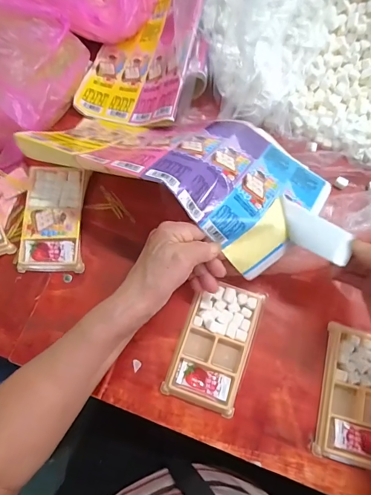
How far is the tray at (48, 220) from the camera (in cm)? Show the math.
Endpoints: (56, 166), (51, 272)
Actual size ≈ 13.1 cm
Size in the image = √((56 - 51)² + (272 - 166)²) = 106 px
Focal length ≈ 350 px
Distance = focal length × actual size / size in the image = 350 × 13.1 / 106 = 43.3 cm
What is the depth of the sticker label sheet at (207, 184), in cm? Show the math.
Endpoints: (82, 120), (344, 267)
Actual size ≈ 33.0 cm
Size in the image = √((344 - 82)² + (267 - 120)²) = 300 px
Distance = focal length × actual size / size in the image = 350 × 33.0 / 300 = 38.5 cm
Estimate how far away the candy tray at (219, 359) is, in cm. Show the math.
Endpoints: (232, 285), (196, 405)
Actual size ≈ 14.0 cm
Size in the image = √((232 - 196)² + (405 - 285)²) = 125 px
Distance = focal length × actual size / size in the image = 350 × 14.0 / 125 = 39.2 cm
